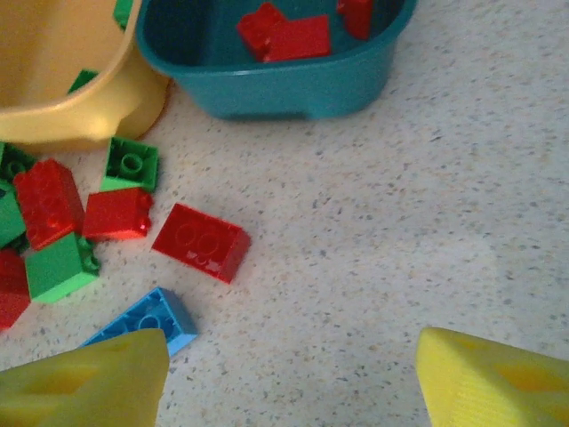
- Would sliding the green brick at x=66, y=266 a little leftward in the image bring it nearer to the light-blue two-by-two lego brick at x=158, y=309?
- no
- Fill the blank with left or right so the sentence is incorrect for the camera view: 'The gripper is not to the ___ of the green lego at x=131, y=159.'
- right
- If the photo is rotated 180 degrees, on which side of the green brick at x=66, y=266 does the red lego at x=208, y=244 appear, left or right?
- left
